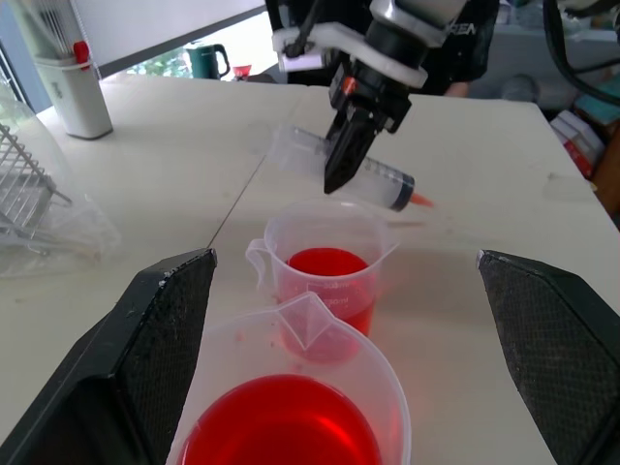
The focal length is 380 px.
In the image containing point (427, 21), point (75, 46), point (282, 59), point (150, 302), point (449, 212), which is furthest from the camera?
point (75, 46)

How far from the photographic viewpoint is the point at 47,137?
0.331 m

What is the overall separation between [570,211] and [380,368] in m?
0.359

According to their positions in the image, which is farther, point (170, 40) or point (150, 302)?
point (170, 40)

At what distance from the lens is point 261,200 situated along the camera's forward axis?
1.353 feet

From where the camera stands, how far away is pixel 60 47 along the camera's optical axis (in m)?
0.453

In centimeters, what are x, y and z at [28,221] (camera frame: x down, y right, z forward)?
(-1.1, -24.0, 32.6)

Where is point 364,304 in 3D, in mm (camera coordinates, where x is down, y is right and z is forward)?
(45, 36, 246)

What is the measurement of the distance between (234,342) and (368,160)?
0.197 m

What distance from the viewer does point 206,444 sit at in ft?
0.575

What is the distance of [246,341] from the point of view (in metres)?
0.174

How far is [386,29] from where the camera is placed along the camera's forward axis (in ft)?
0.778

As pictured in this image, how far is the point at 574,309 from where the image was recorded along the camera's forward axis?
0.214 ft

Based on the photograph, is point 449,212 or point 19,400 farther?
point 449,212

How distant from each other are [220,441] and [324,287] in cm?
9.2

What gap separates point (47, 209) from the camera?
1.142 ft

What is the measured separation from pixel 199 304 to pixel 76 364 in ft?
0.103

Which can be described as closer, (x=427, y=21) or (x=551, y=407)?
(x=551, y=407)

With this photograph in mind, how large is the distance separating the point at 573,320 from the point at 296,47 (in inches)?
9.91

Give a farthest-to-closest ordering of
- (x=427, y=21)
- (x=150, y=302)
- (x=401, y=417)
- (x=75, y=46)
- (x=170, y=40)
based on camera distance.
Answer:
1. (x=170, y=40)
2. (x=75, y=46)
3. (x=427, y=21)
4. (x=401, y=417)
5. (x=150, y=302)

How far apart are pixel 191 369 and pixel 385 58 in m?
0.226

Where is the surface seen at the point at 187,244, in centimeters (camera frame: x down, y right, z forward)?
(0.9, -11.2, 35.5)

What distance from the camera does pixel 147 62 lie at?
3.753ft
